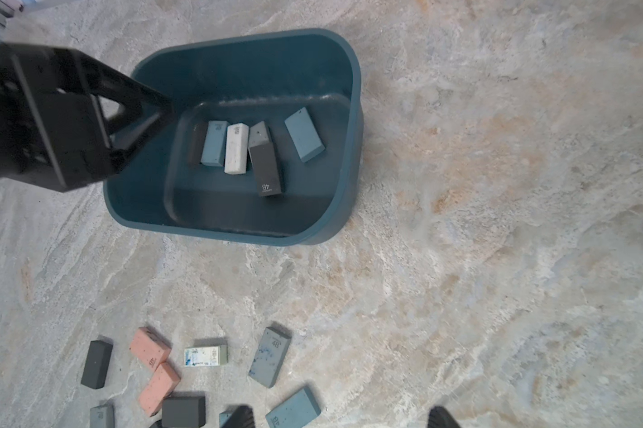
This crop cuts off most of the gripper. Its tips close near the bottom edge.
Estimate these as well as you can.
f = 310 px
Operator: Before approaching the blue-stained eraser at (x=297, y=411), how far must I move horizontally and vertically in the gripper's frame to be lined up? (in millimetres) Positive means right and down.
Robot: -40, 142
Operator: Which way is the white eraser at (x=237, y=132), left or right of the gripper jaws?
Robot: left
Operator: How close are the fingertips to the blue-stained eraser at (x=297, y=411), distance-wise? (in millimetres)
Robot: 185
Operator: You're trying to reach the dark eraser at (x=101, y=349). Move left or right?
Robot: left
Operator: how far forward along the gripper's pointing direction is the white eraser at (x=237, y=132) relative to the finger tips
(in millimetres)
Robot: 257
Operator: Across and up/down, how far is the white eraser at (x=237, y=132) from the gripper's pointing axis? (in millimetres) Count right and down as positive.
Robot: -108, -50
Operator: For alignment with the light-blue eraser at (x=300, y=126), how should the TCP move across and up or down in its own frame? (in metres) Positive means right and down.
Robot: -0.044, -0.056
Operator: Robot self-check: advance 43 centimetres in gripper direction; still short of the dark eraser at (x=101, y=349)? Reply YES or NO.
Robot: NO
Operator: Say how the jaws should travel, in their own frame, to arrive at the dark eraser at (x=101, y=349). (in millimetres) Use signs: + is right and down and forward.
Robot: -268, 153, 190
